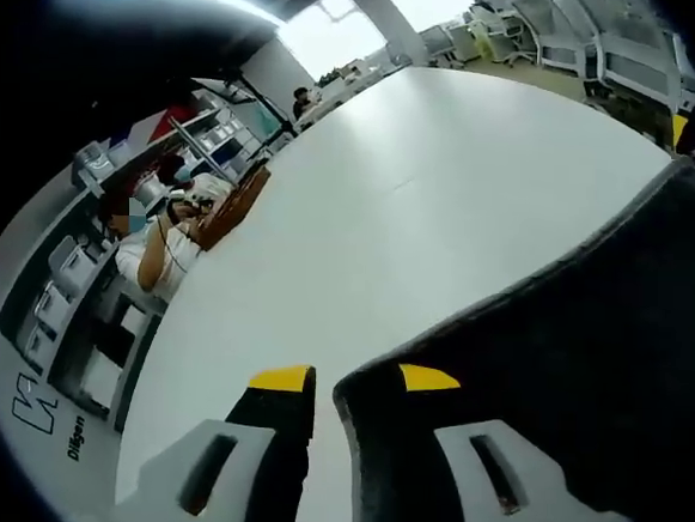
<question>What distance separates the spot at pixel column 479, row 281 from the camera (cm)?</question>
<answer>15.7</answer>
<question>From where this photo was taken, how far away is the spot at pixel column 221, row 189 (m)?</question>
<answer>1.948</answer>
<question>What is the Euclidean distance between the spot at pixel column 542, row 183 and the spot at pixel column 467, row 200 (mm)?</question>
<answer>75</answer>
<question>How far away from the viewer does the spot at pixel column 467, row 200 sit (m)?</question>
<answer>0.211</answer>
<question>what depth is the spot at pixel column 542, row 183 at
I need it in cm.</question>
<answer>16.2</answer>
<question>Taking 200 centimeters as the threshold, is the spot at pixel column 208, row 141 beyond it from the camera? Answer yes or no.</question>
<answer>Yes.</answer>
